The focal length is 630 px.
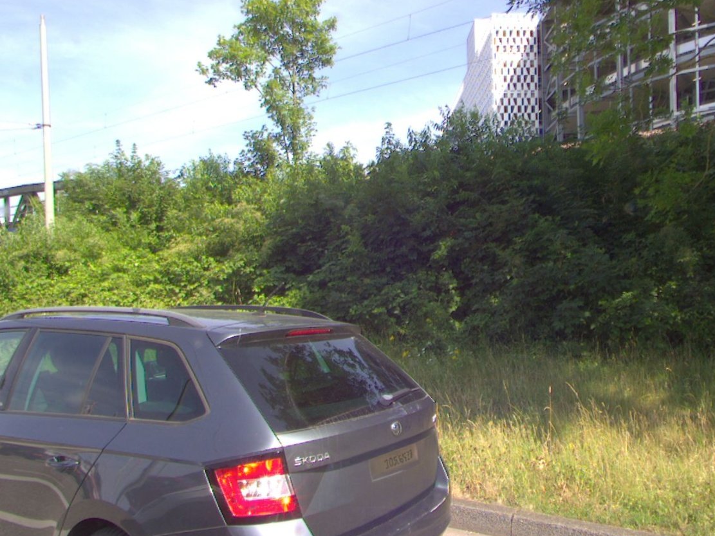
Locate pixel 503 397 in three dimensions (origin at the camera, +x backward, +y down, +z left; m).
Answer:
(-7.66, 1.54, -1.81)

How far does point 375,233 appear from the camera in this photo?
39.5 ft

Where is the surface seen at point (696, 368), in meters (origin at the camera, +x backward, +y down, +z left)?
(-8.26, 1.30, -4.60)

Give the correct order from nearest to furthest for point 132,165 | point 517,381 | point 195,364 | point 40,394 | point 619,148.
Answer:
point 195,364, point 40,394, point 619,148, point 517,381, point 132,165

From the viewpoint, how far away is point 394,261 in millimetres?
11773

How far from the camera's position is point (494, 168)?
12.8m

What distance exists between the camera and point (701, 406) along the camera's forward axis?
272 inches

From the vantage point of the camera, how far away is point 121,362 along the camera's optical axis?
2.77 metres

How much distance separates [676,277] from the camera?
1012cm

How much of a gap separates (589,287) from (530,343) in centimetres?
124

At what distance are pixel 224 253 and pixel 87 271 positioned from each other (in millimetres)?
4874

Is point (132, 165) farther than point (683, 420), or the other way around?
point (132, 165)

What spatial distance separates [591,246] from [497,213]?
191 centimetres

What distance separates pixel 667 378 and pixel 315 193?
8256 millimetres

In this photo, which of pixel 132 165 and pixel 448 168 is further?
pixel 132 165

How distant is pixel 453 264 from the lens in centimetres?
1191

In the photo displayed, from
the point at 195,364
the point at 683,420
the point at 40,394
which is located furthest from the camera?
the point at 683,420

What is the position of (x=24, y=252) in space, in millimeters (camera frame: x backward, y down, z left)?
(-17705, -380, 9007)

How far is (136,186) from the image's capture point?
2282 centimetres

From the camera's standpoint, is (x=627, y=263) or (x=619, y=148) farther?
(x=627, y=263)

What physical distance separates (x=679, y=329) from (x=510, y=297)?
255 centimetres

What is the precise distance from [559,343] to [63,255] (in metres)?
12.9

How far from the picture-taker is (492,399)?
781 cm
